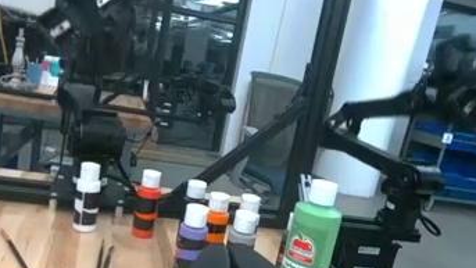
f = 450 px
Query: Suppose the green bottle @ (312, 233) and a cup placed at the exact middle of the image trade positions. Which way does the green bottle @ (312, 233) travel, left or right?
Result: left
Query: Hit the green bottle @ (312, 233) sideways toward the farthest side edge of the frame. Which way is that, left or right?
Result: left
